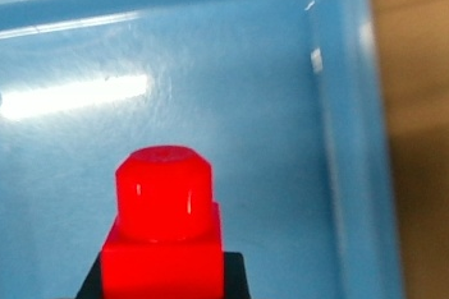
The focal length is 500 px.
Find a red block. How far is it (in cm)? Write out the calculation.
Pixel: (163, 257)
Edge pixels: (101, 260), (221, 260)
Apparent size = 221 - 101 = 120 px
Real size ≈ 3.1 cm
Distance from the camera = focal length * real size / apparent size = 500 * 3.1 / 120 = 12.9 cm
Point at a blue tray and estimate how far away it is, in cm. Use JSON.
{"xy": [230, 53], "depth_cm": 29.1}
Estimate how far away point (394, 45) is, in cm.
29.1
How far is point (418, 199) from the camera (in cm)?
29.6
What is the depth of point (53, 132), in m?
0.295
